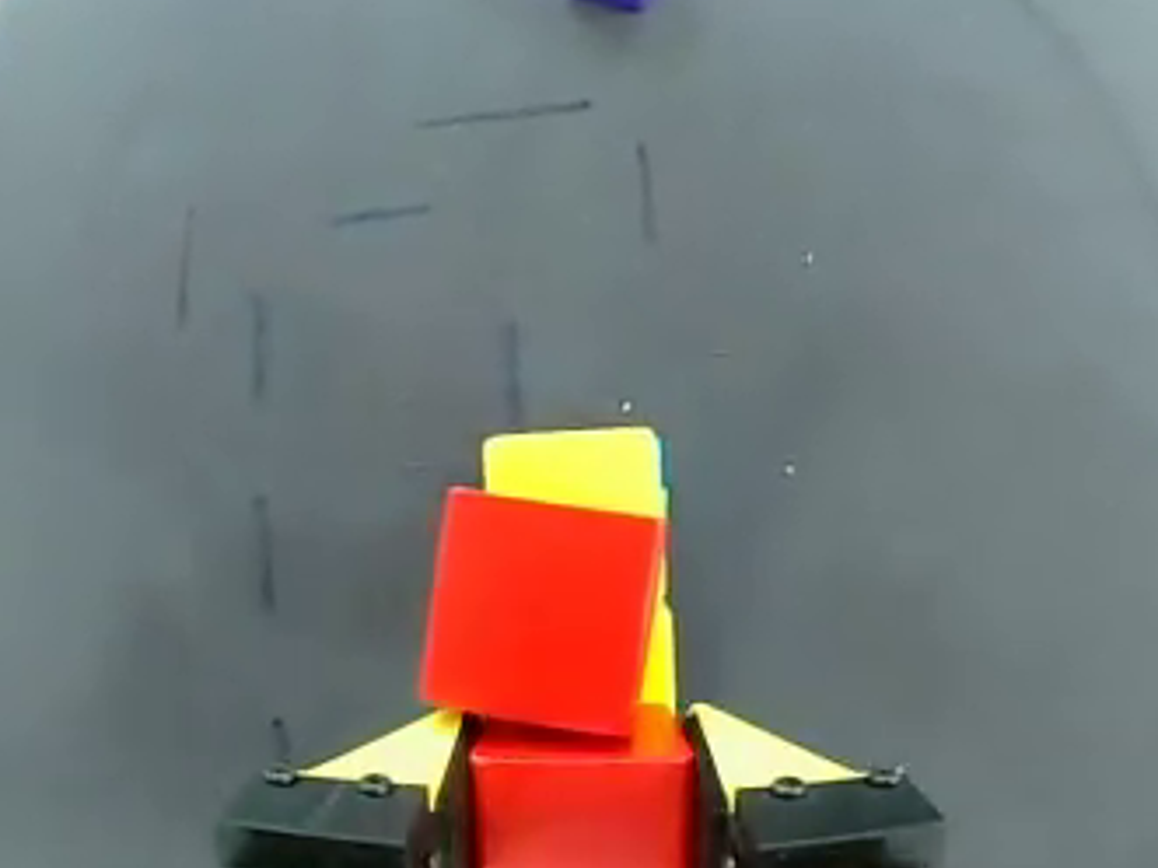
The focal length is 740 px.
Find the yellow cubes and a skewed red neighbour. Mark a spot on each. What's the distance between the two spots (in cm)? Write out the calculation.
Yellow cubes: at (575, 470), depth ≈ 13.1 cm
Skewed red neighbour: at (547, 610), depth ≈ 9.6 cm
Difference in the image plane ≈ 1.7 cm
Depth difference = 13.1 - 9.6 = 3.5 cm
Straight-line distance = sqrt(difference in the image plane^2 + depth difference^2) = sqrt(1.7^2 + 3.5^2) = 3.9 cm
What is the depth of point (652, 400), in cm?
21.9
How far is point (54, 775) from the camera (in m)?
0.208
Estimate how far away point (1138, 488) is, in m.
0.207
